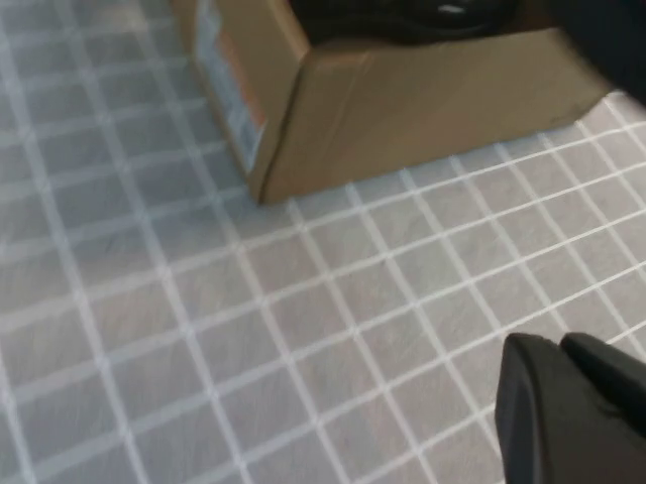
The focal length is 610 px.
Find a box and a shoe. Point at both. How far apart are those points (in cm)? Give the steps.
Box: at (315, 118), depth ≈ 34.2 cm
Shoe: at (396, 20), depth ≈ 49.0 cm
Gap in the image plane ≈ 12.7 cm
Depth gap = 49.0 - 34.2 = 14.8 cm
Total distance = √(gap in the image plane² + depth gap²) = √(12.7² + 14.8²) = 19.5 cm
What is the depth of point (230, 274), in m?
0.383
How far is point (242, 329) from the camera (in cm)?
36.8
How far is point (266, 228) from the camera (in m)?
0.407
